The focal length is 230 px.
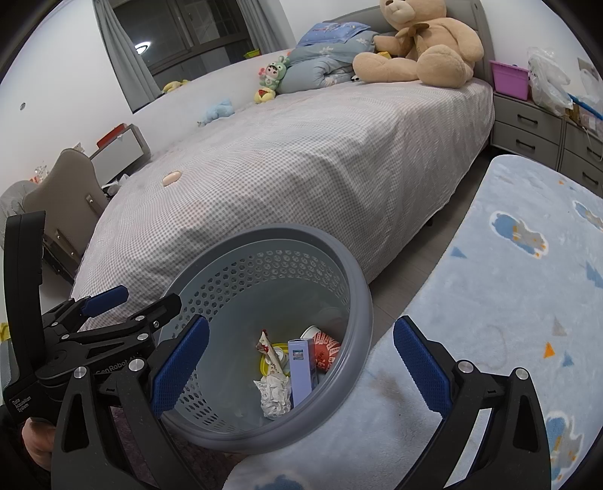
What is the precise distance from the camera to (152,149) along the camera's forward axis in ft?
4.053

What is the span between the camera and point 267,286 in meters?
0.360

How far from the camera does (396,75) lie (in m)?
0.771

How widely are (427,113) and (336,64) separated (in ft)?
3.145

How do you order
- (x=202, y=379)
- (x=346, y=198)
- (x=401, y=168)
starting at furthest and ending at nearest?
(x=401, y=168) > (x=346, y=198) > (x=202, y=379)

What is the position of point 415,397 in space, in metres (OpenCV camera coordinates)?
(0.081, 0.104, 0.127)

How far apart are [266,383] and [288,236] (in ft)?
0.759

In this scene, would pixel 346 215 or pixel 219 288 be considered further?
pixel 346 215

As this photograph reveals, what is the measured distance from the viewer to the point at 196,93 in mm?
1256

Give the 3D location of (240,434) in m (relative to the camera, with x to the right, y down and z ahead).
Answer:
(-0.044, 0.129, 0.122)

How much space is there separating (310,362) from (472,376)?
299 millimetres

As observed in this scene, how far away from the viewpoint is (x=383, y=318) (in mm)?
605

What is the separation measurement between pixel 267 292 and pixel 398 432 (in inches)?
11.28

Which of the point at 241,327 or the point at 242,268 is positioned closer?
the point at 242,268

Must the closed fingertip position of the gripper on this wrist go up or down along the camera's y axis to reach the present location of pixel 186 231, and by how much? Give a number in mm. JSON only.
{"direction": "up", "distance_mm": 65}

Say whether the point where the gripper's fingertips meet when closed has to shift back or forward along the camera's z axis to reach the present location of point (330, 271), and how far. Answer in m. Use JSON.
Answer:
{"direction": "forward", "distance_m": 0.134}

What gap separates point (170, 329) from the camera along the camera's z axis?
0.262m

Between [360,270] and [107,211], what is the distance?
0.838 m

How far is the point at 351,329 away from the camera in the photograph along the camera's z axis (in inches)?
6.22

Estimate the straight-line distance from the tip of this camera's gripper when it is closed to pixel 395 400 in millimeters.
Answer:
96

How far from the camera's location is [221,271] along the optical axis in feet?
1.062

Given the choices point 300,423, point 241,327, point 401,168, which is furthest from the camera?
point 401,168

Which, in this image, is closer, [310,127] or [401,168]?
[310,127]

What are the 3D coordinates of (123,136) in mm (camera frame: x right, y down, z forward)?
(-948, -618, 836)

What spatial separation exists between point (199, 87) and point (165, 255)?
1.642 meters

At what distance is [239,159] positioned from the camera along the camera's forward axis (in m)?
0.368

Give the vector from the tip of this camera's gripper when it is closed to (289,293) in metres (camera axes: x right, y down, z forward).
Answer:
(-0.021, 0.028, 0.234)
